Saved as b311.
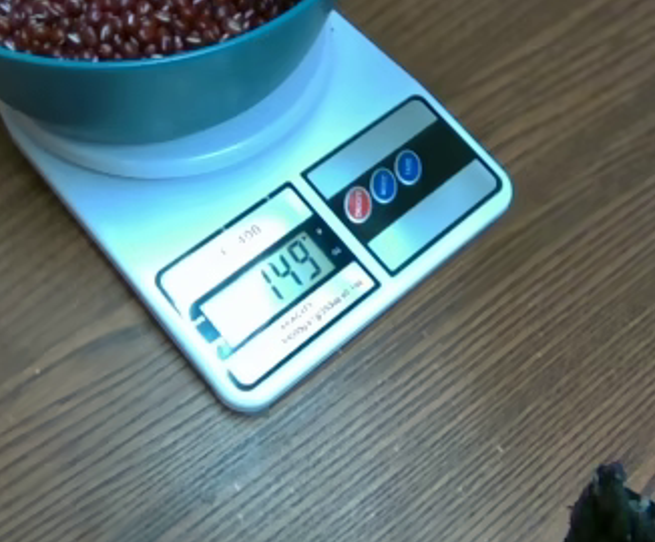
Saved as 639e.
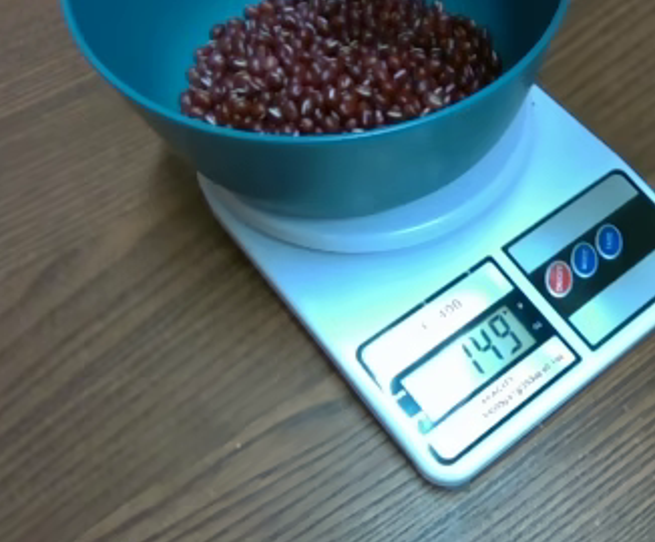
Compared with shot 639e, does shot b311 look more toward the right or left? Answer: right
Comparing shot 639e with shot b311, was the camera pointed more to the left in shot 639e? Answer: yes
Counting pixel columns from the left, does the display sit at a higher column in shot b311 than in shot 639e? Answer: no
